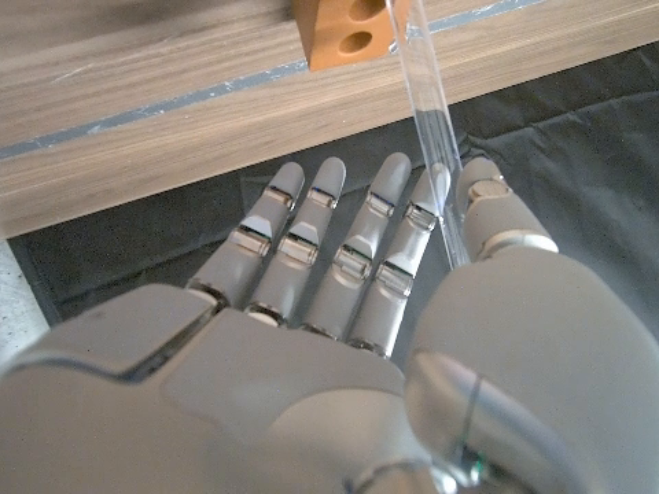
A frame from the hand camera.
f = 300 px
the surface at (231, 109) depth = 310 mm.
deeper of the surface at (536, 202) and the surface at (294, 50) = The surface at (536, 202).
distance the surface at (650, 229) to the surface at (231, 109) = 760 mm.
depth reading for the surface at (648, 136) = 536 mm.
depth reading for the surface at (390, 113) = 475 mm.
